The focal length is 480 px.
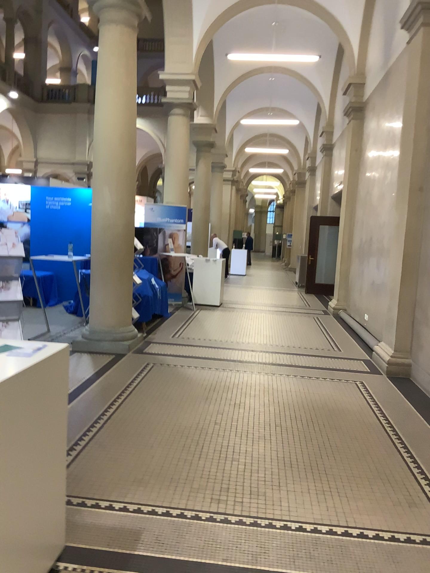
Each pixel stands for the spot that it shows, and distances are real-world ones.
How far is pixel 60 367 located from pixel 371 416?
2989 millimetres

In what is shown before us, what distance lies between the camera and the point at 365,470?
317 centimetres

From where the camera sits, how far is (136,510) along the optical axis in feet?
8.44

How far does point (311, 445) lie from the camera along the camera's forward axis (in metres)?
3.50

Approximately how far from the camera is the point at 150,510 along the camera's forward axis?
258 cm

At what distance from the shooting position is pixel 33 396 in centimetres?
183

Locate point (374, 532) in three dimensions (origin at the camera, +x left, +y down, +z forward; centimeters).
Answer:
(-84, 132, 250)

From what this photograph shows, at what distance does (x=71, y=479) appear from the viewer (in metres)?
2.82

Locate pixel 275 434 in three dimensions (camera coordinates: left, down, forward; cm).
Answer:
(-47, 118, 367)

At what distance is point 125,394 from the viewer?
437cm

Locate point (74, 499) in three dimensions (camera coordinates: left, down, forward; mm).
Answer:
(769, 1201, 2621)

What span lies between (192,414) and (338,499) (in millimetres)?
1516

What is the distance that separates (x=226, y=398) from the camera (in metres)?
4.41

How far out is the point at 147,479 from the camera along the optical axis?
2908mm

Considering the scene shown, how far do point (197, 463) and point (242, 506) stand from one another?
540mm
